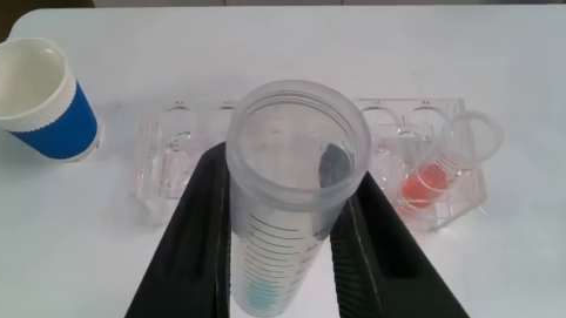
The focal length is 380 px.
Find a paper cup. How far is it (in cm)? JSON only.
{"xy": [32, 101], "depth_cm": 28.7}
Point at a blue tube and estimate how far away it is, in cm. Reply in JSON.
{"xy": [289, 197], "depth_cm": 8.7}
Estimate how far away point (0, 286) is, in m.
0.31
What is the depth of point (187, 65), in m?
0.39
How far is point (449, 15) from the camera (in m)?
0.40
